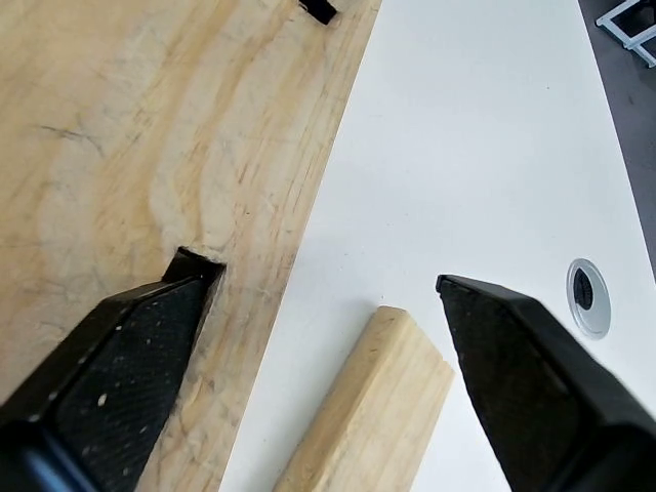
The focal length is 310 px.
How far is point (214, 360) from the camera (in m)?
0.098
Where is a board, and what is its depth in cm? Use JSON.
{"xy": [365, 441], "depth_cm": 11.1}
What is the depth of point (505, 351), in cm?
6.6
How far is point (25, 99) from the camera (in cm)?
8.7
